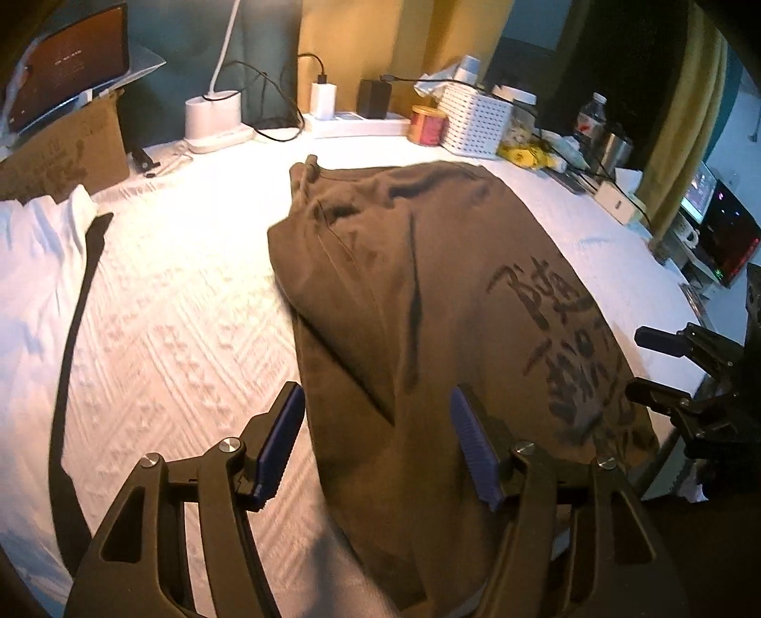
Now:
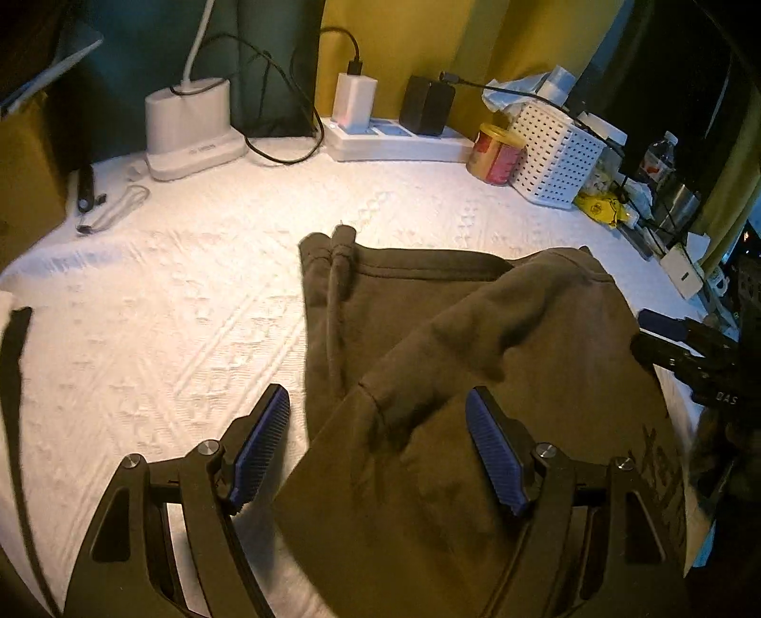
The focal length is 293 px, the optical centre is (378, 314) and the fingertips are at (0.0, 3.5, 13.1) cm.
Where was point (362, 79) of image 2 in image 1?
[327, 85]
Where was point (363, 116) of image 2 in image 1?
[329, 109]
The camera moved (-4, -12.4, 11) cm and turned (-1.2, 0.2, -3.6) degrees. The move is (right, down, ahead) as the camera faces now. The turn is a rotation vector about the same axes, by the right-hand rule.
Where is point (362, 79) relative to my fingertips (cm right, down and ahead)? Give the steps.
Same point in image 1: (327, 85)
Lens distortion: too large to triangulate
Depth ≈ 20.9 cm
Right of the camera ≈ -1.5 cm
Down from the camera ≈ -22.1 cm
Offset = (right, down, depth) − fingertips = (-1.5, -22.1, 20.9) − (0.0, 3.5, 13.1) = (-1.5, -25.6, 7.8) cm
Between the fingers? no
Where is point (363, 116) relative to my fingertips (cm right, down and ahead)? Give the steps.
Same point in image 1: (329, 109)
Lens distortion: too large to triangulate
Depth ≈ 24.0 cm
Right of the camera ≈ -1.4 cm
Down from the camera ≈ -19.4 cm
Offset = (right, down, depth) − fingertips = (-1.4, -19.4, 24.0) − (0.0, 3.5, 13.1) = (-1.4, -22.9, 10.9) cm
Between the fingers? no
